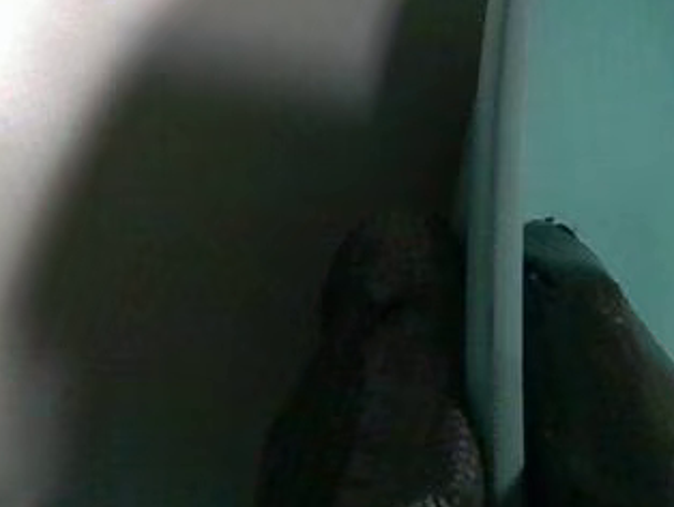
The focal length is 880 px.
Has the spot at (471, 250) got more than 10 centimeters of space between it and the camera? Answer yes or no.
No
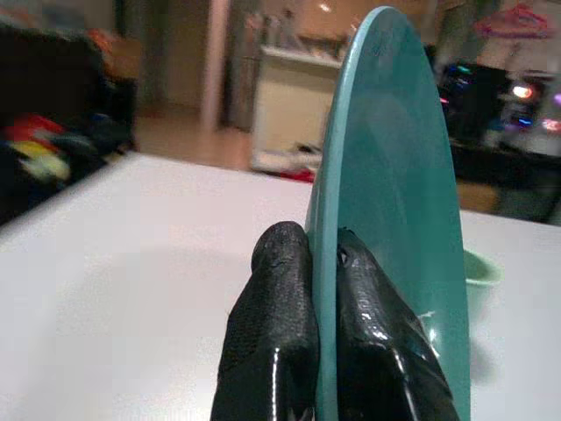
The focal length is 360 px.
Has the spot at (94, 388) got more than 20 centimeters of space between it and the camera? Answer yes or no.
Yes
